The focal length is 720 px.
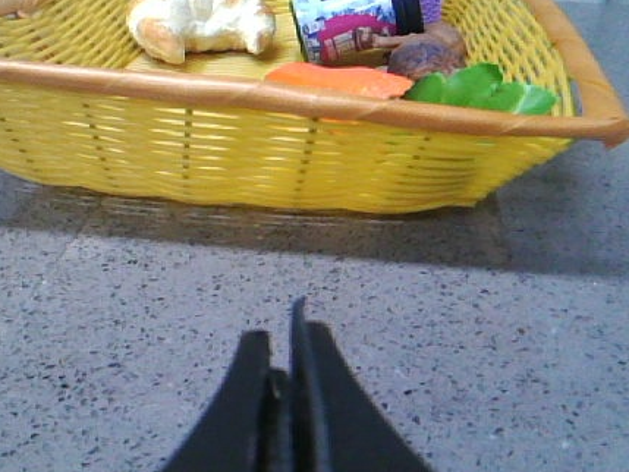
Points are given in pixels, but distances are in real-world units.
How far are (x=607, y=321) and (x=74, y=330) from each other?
0.611 feet

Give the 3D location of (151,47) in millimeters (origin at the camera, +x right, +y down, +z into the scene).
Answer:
(-103, -120, 447)

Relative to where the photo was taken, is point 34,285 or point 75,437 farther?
point 34,285

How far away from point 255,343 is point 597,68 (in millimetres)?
241

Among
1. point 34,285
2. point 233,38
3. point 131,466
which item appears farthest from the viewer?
point 233,38

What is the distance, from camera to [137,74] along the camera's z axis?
0.802 feet

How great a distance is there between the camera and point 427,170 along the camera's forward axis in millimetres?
273

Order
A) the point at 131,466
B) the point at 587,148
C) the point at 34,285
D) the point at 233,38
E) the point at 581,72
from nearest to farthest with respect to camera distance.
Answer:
the point at 131,466 → the point at 34,285 → the point at 581,72 → the point at 587,148 → the point at 233,38

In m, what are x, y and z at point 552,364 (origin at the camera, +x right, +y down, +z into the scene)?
(0.077, 0.041, 0.245)

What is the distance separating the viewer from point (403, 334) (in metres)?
0.253

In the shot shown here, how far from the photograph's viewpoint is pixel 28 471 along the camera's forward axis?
19.5 cm

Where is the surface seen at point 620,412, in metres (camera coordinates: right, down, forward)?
(0.091, 0.052, 0.228)

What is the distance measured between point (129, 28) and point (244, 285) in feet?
0.853

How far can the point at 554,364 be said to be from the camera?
24.5 centimetres

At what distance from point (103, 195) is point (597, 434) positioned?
218mm

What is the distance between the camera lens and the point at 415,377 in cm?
23.5

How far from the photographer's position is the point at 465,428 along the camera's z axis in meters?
0.218

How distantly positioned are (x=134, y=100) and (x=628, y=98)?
13.78 inches

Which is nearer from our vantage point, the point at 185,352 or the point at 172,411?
the point at 172,411

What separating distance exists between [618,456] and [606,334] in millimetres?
57

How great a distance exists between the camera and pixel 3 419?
20.9 centimetres

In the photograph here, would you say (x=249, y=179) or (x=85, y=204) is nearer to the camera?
(x=249, y=179)

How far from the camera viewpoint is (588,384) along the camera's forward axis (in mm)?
238
